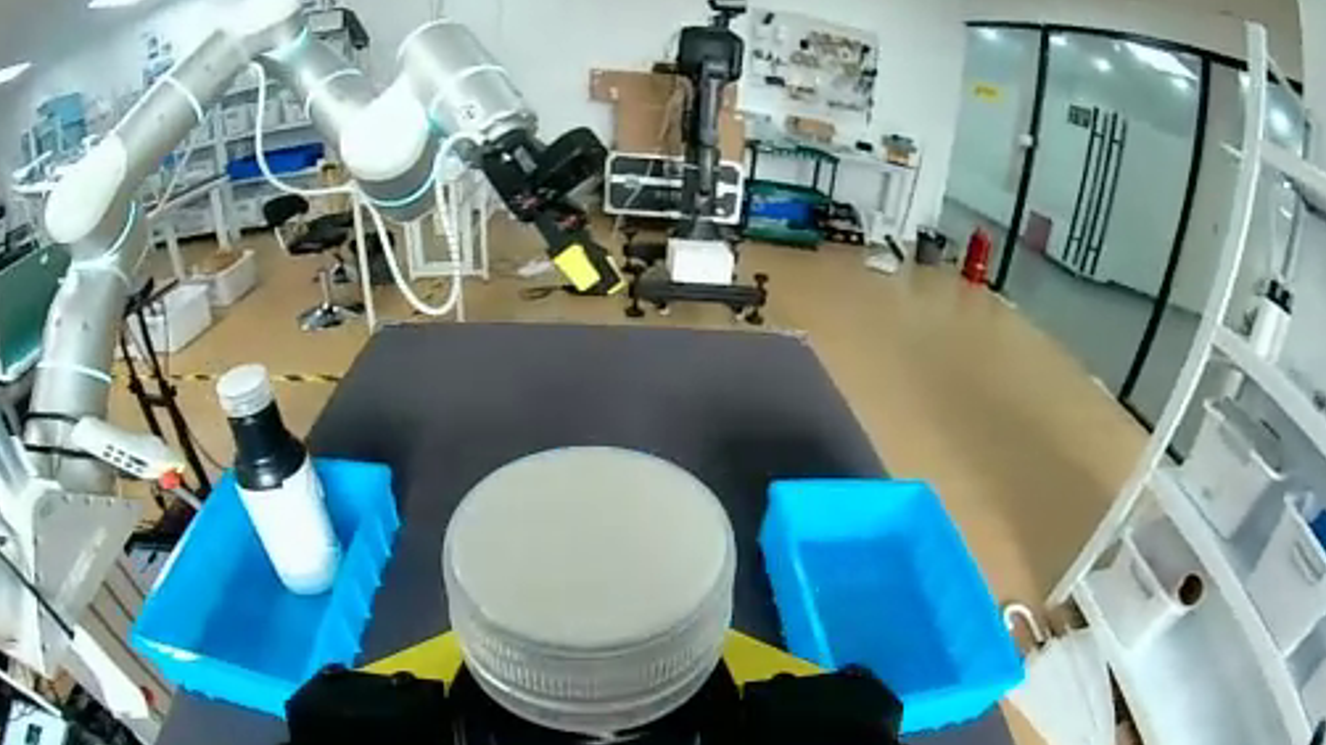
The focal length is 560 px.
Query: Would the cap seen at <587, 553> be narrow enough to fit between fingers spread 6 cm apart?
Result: Yes
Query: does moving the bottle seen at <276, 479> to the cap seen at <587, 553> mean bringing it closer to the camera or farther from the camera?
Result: Closer
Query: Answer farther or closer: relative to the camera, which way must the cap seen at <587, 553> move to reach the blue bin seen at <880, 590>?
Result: Farther
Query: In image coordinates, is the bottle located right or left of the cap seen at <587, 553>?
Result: Left
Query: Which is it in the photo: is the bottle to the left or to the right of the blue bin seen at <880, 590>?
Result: Left
